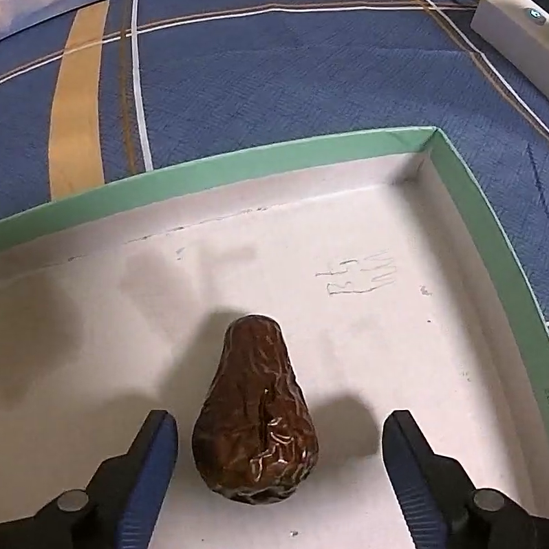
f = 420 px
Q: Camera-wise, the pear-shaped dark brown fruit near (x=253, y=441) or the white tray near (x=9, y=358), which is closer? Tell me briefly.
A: Pretty sure it's the pear-shaped dark brown fruit.
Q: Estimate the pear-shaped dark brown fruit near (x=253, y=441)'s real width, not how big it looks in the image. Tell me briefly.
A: 3.1 cm
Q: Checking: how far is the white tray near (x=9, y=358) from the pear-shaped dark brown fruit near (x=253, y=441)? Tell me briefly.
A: About 10.6 cm, straight-line.
